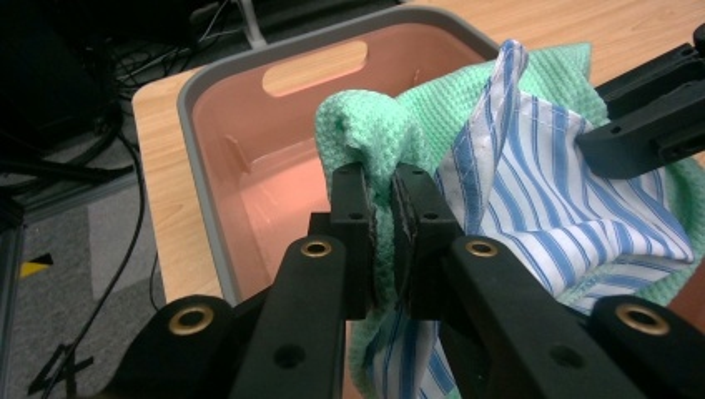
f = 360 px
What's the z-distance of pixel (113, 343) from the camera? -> About 33.3 in.
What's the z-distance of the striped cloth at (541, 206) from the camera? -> About 4.7 in.
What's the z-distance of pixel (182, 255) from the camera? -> About 9.8 in.
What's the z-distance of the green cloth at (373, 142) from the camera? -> About 4.0 in.
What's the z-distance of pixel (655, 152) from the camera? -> About 4.6 in.
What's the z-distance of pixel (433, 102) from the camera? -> About 5.3 in.
